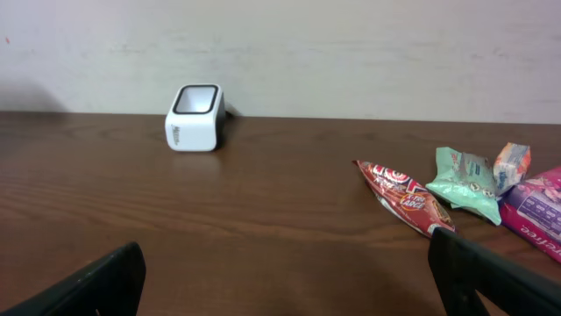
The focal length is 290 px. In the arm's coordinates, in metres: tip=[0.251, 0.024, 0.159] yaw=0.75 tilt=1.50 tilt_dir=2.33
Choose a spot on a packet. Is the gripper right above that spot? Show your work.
Packet: at (404, 197)
Where the gripper would land: below the picture
Offset right in the picture: about 0.147 m
Offset up in the picture: about 0.211 m
Picture right, in the arm's axes = (cos(yaw), sin(yaw)) = (cos(0.75), sin(0.75)) = (0.732, 0.682)
Picture up, in the arm's axes = (-sin(yaw), cos(yaw)) = (-0.682, 0.732)
Move = offset right * picture right + offset up * picture up = 0.147 * (0.732, 0.682) + 0.211 * (-0.682, 0.732) = (-0.036, 0.255) m
New position = tip + move = (0.251, 0.024) + (-0.036, 0.255) = (0.215, 0.279) m
Length of the move = sqrt((-0.036)^2 + 0.255^2) = 0.258 m
Lined up (within 0.02 m)? 0.258 >= 0.02, so no
